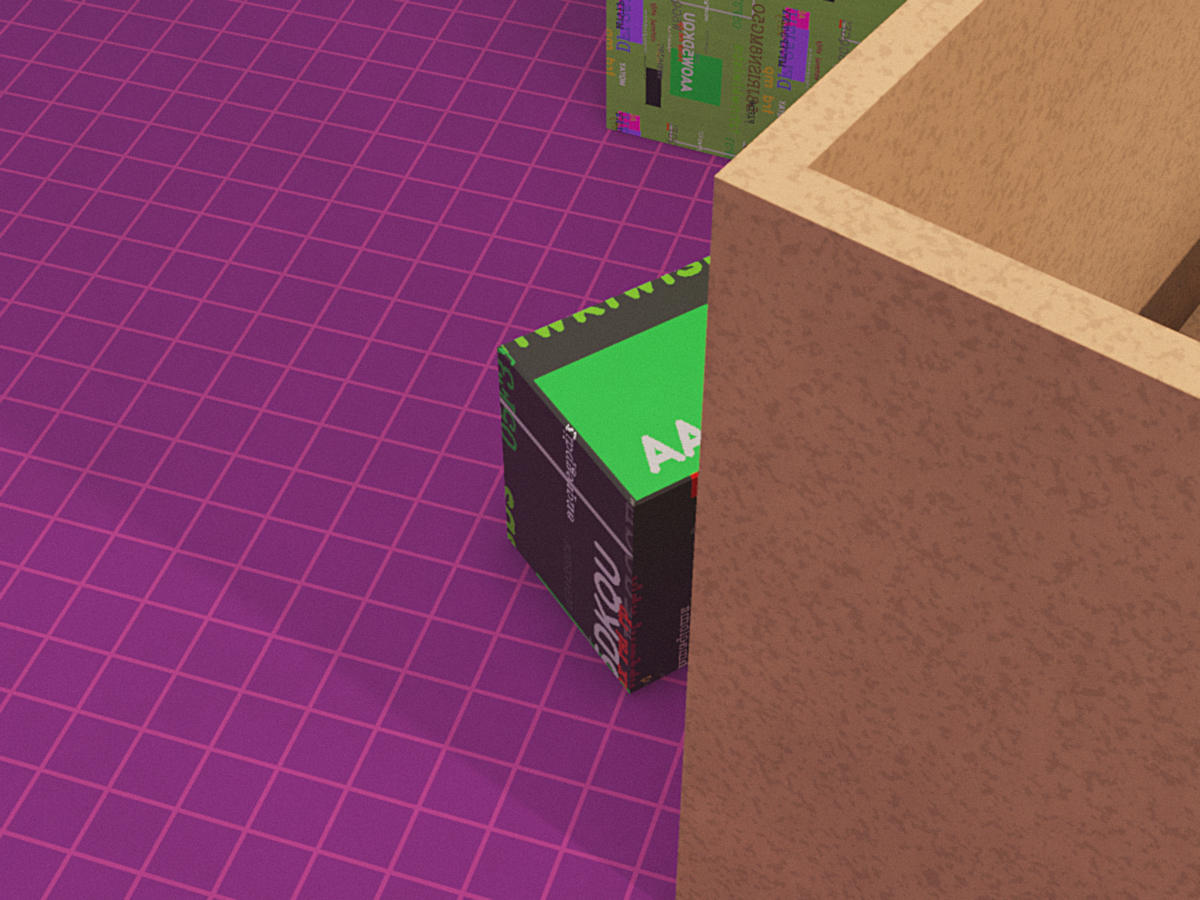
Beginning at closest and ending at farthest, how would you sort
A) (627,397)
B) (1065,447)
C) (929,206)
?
(1065,447), (929,206), (627,397)

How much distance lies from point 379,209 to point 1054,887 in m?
0.352

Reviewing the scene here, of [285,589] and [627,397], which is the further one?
[285,589]

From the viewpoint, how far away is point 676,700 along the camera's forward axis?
19.55 inches

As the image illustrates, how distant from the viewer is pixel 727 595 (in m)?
0.361

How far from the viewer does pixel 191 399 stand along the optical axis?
57.0cm

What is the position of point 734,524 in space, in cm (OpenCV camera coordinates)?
(2.4, 1.3, 34.6)

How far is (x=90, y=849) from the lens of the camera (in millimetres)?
467

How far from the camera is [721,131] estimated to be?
638 millimetres

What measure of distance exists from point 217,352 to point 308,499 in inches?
2.66

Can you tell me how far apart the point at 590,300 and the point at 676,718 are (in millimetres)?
157

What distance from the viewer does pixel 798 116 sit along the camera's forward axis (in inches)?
11.97

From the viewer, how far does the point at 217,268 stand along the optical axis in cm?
60.9

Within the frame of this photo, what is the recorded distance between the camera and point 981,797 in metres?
0.350

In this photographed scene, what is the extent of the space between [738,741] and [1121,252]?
0.571 ft

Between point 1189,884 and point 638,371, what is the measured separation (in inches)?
7.63

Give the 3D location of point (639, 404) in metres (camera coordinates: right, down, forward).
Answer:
(0.009, -0.011, 0.465)

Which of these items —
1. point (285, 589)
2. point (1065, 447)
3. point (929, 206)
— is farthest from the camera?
point (285, 589)

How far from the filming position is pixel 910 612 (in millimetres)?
330

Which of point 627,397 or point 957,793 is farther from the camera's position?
point 627,397

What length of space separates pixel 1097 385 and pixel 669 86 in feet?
1.246

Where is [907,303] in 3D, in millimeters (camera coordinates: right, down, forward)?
(45, -21, 285)

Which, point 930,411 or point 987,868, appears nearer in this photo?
point 930,411
